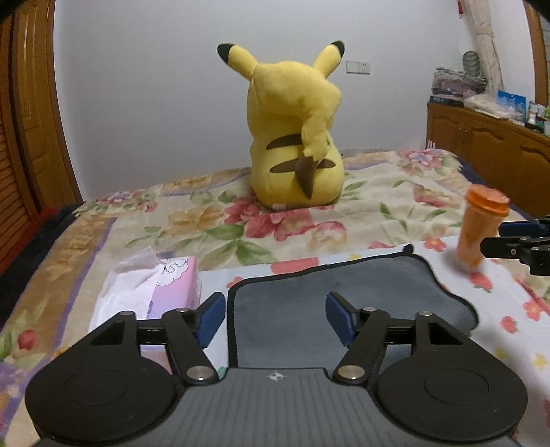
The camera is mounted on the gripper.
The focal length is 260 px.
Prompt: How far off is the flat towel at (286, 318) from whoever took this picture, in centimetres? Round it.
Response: 29

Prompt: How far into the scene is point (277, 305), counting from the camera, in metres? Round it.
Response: 0.31

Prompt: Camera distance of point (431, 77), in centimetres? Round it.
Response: 133

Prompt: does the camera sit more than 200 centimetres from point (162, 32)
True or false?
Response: false

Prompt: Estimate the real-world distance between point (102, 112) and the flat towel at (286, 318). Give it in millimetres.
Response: 1650

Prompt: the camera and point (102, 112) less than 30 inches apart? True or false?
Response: false

